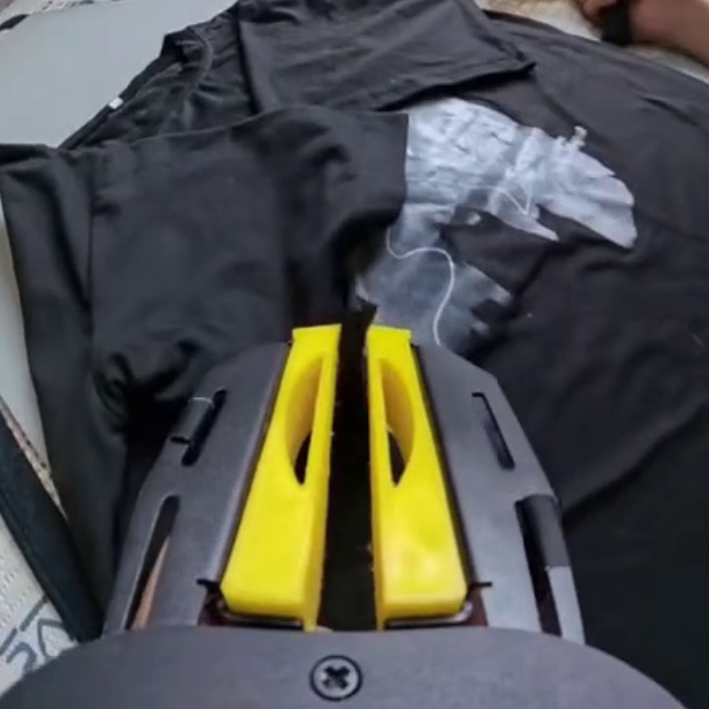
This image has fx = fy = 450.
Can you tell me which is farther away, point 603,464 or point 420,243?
point 420,243

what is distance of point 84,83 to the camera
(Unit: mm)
430 millimetres

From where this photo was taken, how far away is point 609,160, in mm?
245 millimetres

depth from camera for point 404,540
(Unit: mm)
71 millimetres

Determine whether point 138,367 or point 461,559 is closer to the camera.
point 461,559

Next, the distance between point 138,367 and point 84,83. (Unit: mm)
450 millimetres

